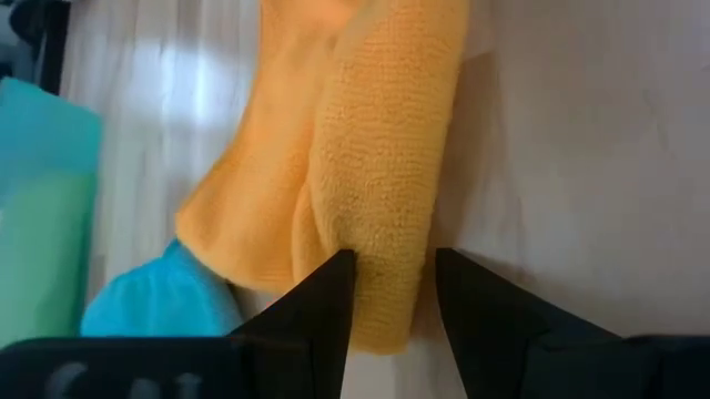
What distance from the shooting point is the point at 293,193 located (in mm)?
132

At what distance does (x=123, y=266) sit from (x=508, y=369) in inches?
10.70

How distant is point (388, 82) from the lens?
3.93 inches

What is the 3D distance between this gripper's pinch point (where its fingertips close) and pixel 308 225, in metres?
0.029

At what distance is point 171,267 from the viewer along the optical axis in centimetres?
17.1

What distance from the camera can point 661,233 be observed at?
72 mm

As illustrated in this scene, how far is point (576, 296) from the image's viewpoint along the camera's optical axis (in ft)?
0.264

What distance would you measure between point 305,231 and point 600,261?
0.261 ft

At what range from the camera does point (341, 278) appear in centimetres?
8.4

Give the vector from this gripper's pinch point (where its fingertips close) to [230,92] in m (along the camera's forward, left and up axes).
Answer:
(0.076, 0.076, 0.076)

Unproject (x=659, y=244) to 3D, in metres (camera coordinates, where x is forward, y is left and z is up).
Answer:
(0.072, -0.061, -0.008)

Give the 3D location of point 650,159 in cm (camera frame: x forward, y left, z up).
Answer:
(7.4, -6.1, 0.9)

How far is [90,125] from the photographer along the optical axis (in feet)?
1.047

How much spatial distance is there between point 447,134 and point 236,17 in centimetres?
14.6

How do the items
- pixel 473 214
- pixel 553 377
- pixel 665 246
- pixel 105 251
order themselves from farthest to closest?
pixel 105 251 → pixel 473 214 → pixel 665 246 → pixel 553 377

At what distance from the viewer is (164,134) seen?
0.761 feet

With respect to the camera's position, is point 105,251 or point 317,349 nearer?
point 317,349

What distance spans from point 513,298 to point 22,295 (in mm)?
352

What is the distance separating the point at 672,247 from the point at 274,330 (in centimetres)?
7.9

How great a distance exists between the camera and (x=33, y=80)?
17.45 inches

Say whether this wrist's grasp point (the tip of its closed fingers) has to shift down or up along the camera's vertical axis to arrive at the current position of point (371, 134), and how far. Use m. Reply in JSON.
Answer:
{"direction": "up", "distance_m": 0.038}

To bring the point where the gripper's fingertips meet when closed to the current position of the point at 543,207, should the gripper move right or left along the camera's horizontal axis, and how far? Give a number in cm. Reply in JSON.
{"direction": "right", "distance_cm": 3.5}

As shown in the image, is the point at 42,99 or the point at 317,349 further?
the point at 42,99

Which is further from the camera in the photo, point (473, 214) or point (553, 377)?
point (473, 214)

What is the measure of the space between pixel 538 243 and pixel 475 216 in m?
0.017

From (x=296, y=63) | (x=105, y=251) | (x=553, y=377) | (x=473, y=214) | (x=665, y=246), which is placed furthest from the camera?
(x=105, y=251)

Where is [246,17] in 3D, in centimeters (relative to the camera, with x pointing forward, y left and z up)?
(18.2, 5.7, 9.5)
